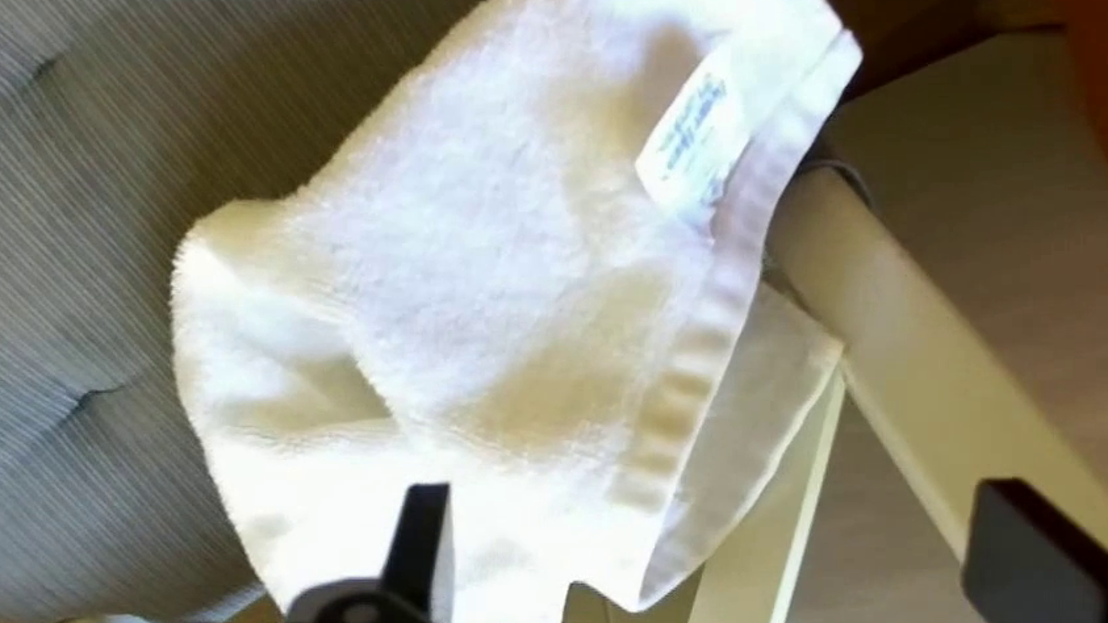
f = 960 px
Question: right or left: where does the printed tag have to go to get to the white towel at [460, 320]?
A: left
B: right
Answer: A

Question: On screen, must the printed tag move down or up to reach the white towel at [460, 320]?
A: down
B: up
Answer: A

